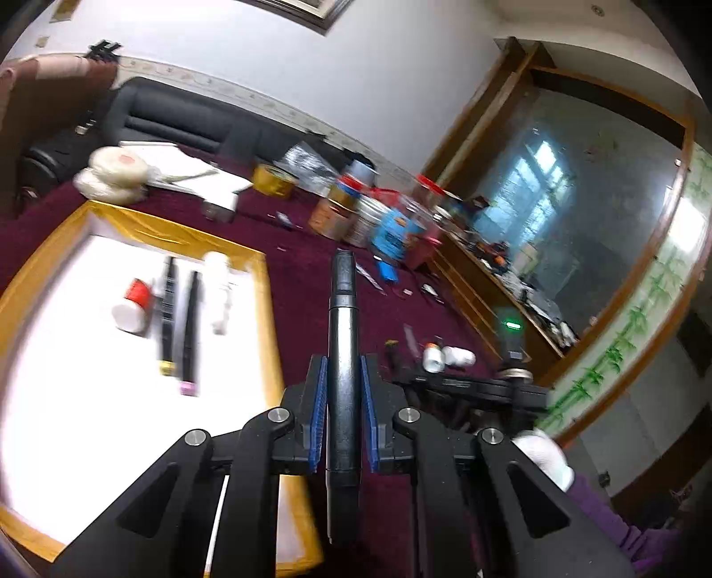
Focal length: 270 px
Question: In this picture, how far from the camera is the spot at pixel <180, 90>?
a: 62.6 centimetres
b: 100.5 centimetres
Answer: b

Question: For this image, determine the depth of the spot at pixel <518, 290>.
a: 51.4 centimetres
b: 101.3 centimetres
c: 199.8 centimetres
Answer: b

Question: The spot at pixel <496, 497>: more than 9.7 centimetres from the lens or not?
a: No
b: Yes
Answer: a

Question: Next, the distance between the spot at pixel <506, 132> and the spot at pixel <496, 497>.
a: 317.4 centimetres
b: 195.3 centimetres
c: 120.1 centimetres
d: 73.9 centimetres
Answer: b

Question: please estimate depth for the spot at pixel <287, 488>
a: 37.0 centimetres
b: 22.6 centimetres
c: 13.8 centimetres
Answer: c

